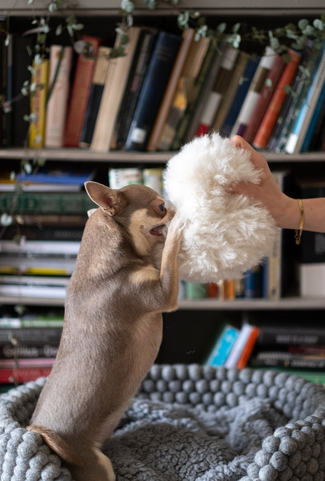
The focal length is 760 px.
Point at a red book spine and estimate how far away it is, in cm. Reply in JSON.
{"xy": [80, 94], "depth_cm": 140.9}
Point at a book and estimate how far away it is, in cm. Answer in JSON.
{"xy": [113, 93], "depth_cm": 137.9}
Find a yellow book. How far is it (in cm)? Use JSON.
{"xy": [38, 103], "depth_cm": 140.7}
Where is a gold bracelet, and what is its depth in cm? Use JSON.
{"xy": [301, 223], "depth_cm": 108.1}
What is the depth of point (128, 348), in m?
0.989
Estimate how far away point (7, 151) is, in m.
1.409
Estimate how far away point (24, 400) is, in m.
1.113
